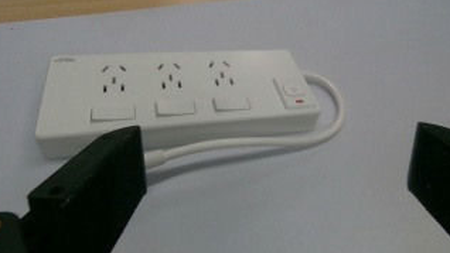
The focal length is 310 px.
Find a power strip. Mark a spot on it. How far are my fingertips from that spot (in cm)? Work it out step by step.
Where the fingertips would meet: pixel (271, 140), depth ≈ 11.4 cm
Power strip: pixel (197, 96), depth ≈ 24.5 cm
Ahead = object depth − fingertip depth = 24.5 − 11.4 = 13.1 cm
Right of the fingertips ≈ -4.8 cm
Down from the fingertips ≈ -2.6 cm
Total distance = √(ahead² + right² + down²) = √(13.1² + (-4.8)² + (-2.6)²) = 14.2 cm
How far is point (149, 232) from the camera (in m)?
0.195
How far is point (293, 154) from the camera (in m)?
0.255
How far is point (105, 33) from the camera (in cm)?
31.7
